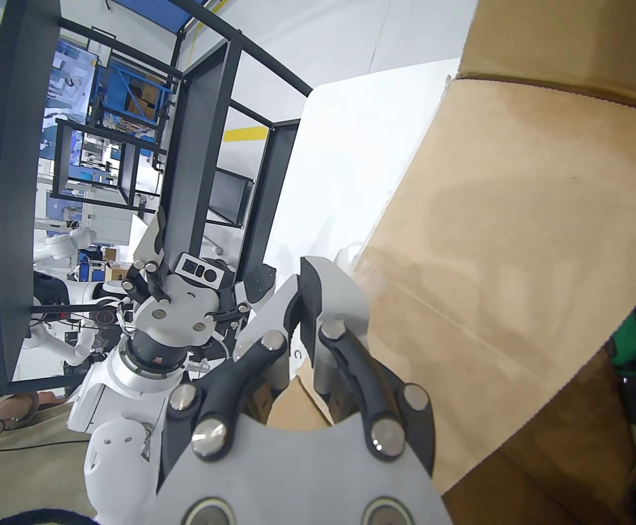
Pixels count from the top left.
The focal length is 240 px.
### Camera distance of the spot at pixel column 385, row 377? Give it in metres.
0.076 m

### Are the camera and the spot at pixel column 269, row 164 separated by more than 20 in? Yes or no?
yes

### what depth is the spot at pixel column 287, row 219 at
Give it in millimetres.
475 mm

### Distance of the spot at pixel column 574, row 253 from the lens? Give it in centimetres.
9.1 cm

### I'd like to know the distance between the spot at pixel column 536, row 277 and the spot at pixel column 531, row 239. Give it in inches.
0.7 in

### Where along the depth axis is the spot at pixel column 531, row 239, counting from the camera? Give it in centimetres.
10.2 cm

